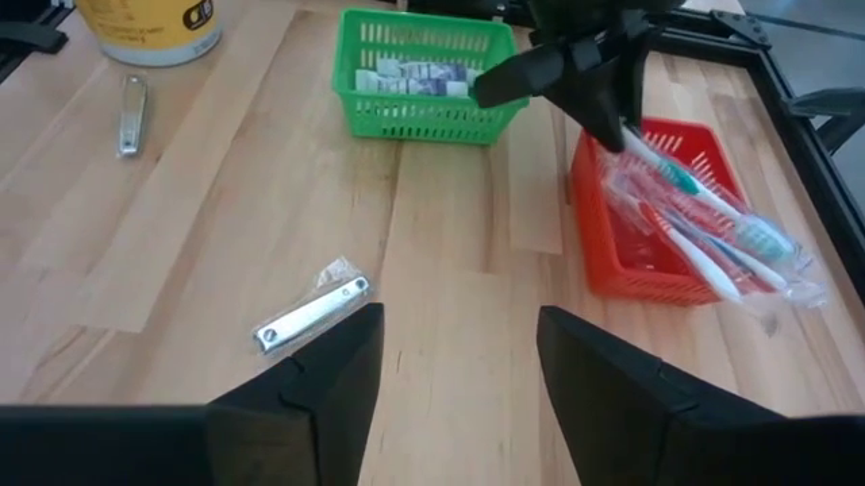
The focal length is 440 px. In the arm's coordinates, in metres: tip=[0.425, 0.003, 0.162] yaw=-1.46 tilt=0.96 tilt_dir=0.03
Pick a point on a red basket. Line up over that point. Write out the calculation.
Red basket: pixel (668, 284)
Where the gripper would land: (410, 444)
Error right in the image: about 0.158 m
Error up in the image: about 0.091 m
Image right, in the arm's axes = (cos(yaw), sin(yaw)) = (cos(-1.46), sin(-1.46)) = (0.111, -0.994)
Image up, in the arm's axes = (-sin(yaw), cos(yaw)) = (0.994, 0.111)
Move = error right * image right + error up * image up = 0.158 * (0.111, -0.994) + 0.091 * (0.994, 0.111) = (0.108, -0.147) m
Goal = tip + move = (0.425, 0.003) + (0.108, -0.147) = (0.533, -0.144) m
Distance to move = sqrt(0.108^2 + (-0.147)^2) = 0.182 m
Lined up already (within 0.02 m)? 0.182 >= 0.02, so no
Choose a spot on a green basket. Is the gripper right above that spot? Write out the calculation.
Green basket: pixel (380, 34)
Where the gripper would land: (410, 444)
Error right in the image: about -0.042 m
Error up in the image: about 0.334 m
Image right, in the arm's axes = (cos(yaw), sin(yaw)) = (cos(-1.46), sin(-1.46)) = (0.111, -0.994)
Image up, in the arm's axes = (-sin(yaw), cos(yaw)) = (0.994, 0.111)
Move = error right * image right + error up * image up = -0.042 * (0.111, -0.994) + 0.334 * (0.994, 0.111) = (0.327, 0.079) m
Goal = tip + move = (0.425, 0.003) + (0.327, 0.079) = (0.752, 0.082) m
Distance to move = sqrt(0.327^2 + 0.079^2) = 0.336 m
Lined up (within 0.02 m)? 0.336 >= 0.02, so no
